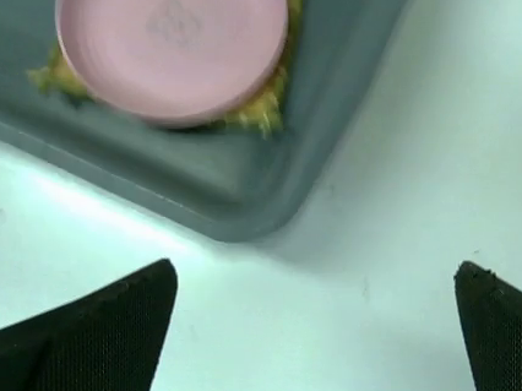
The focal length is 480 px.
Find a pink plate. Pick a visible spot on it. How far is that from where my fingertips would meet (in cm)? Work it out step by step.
Where the fingertips would meet: at (314, 270), depth ~ 14.9 cm
Pink plate: at (170, 4), depth ~ 44.1 cm
Forward = object depth - fingertip depth = 44.1 - 14.9 = 29.2 cm
Right of the fingertips ~ -14.4 cm
Down from the fingertips ~ -20.8 cm
Straight-line distance = sqrt(forward**2 + right**2 + down**2) = sqrt(29.2**2 + (-14.4)**2 + (-20.8)**2) = 38.6 cm
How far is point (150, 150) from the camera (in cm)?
44.1
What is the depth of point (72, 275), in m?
0.425
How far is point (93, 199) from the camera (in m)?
0.434
